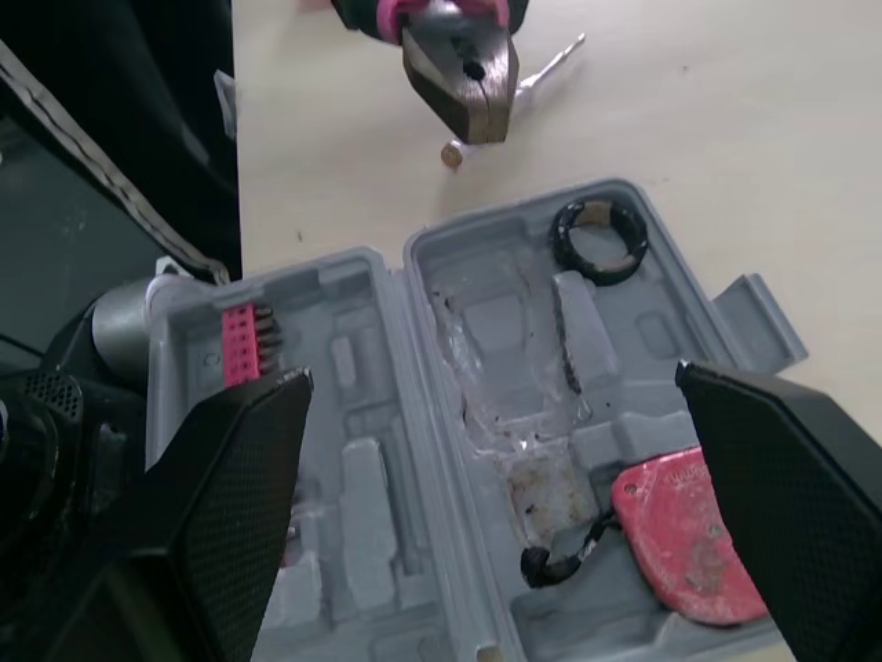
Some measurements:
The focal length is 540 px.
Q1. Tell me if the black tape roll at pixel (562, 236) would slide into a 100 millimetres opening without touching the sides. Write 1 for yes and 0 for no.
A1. 1

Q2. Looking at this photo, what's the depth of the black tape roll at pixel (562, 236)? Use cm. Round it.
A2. 26

